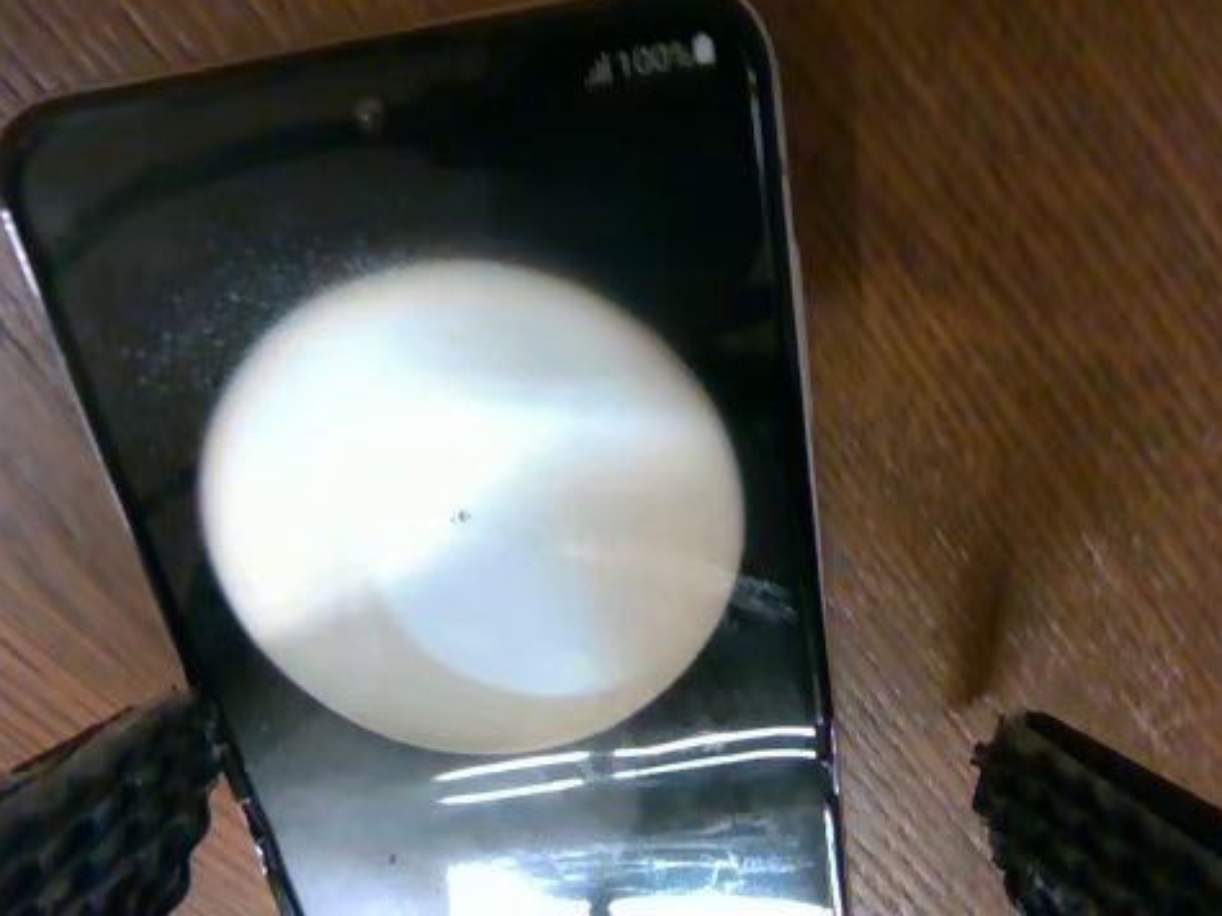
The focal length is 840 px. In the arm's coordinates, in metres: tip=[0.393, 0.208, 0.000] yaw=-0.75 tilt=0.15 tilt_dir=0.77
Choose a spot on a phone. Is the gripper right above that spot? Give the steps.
Phone: pixel (549, 140)
Going straight down, the gripper lands at: (607, 725)
Gap right in the picture ≈ -0.005 m
Gap up in the picture ≈ 0.065 m
Picture right, in the arm's axes = (cos(yaw), sin(yaw)) = (cos(-0.75), sin(-0.75)) = (0.732, -0.682)
Picture up, in the arm's axes = (-sin(yaw), cos(yaw)) = (0.682, 0.732)
Move = gap right × picture right + gap up × picture up = -0.005 × (0.732, -0.682) + 0.065 × (0.682, 0.732) = (0.041, 0.051) m
Target = tip + move = (0.393, 0.208) + (0.041, 0.051) = (0.434, 0.259) m
Length of the move = √(0.041² + 0.051²) = 0.065 m
Lined up (within 0.02 m)? 0.065 ≥ 0.02, so no
